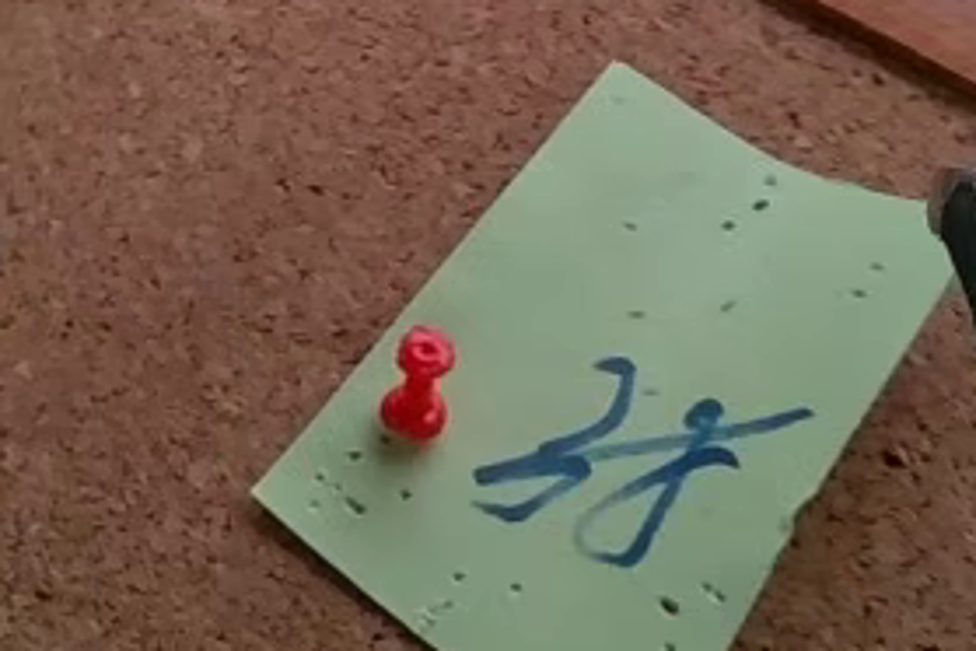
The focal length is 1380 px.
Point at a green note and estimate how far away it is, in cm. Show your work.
Pixel: (634, 407)
Edge pixels: (436, 273), (801, 507)
Size in the image = sqrt((801 - 436)^2 + (507 - 273)^2) = 434 px
Actual size ≈ 4.8 cm
Distance = focal length * actual size / size in the image = 1380 * 4.8 / 434 = 15.3 cm
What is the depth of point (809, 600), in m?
0.14
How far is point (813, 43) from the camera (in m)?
0.18
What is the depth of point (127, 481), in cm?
15.5
